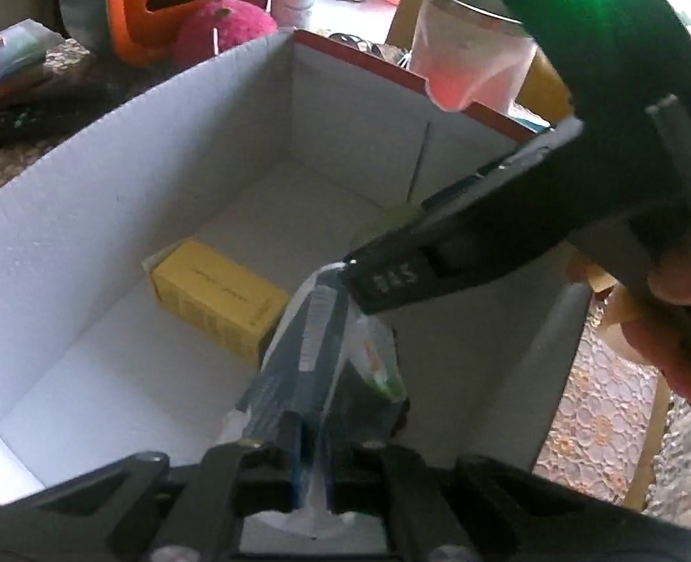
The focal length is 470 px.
Let me know how far beyond the yellow carton near 217,297 the spot at 469,300 sits along the viewing direction. (Unit: meters) No need to be exact. Digits only.
0.06
what's the real distance the yellow carton near 217,297 to the spot at 460,81
(Unit: meters) No need to be exact. Digits only.
0.21
What's the range from the camera to the spot at 147,197, in meters? No need to be exact. Digits only.
0.23
For this photo, is the spot at 460,81 or the spot at 416,429 closer to the camera?
spot at 416,429
So how far is the spot at 416,429 from the spot at 147,197, in meters? No need to be exact. Digits only.
0.19
Is distance camera to the spot at 350,130 smaller than 0.2m?
No
